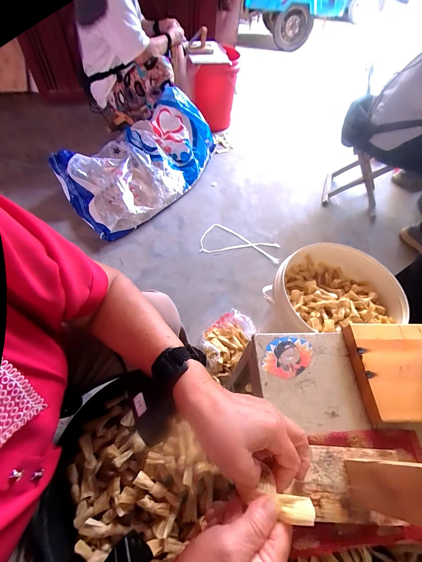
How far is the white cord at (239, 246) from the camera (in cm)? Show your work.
Endpoints: (202, 234), (279, 247)
Real size ≈ 35.3 cm
Apparent size = √((279 - 202)² + (247 - 234)²) = 78 px
Focal length ≈ 250 px
Depth = focal length × real size / apparent size = 250 × 35.3 / 78 = 113.1 cm
